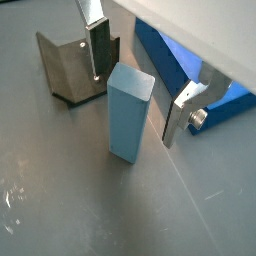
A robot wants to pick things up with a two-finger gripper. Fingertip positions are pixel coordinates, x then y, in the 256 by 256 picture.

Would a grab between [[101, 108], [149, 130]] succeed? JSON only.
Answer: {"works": true}

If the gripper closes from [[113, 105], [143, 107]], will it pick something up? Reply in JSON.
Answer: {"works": false, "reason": "too_narrow"}

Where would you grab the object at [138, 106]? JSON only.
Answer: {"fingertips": [[99, 104], [157, 110]]}

